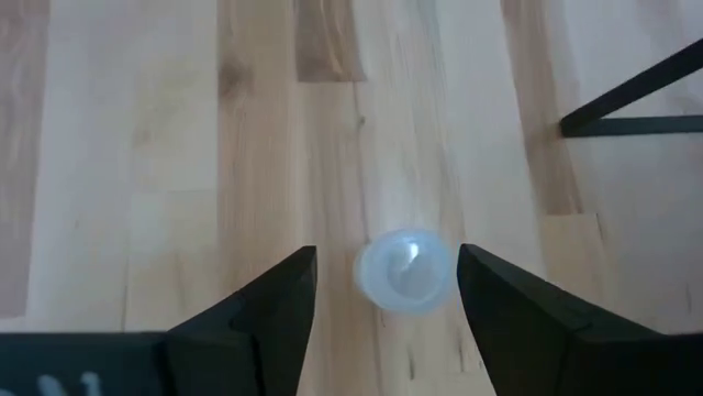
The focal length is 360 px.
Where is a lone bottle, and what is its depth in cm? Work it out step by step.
Position in the image: (403, 270)
Edge pixels: (404, 229), (404, 312)
Span in the image = 312 - 229 = 83 px
True span ≈ 3.0 cm
Depth = focal length * true span / span in the image = 360 * 3.0 / 83 = 13.0 cm
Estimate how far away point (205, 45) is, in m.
0.202
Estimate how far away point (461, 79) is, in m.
0.216
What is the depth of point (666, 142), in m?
0.224
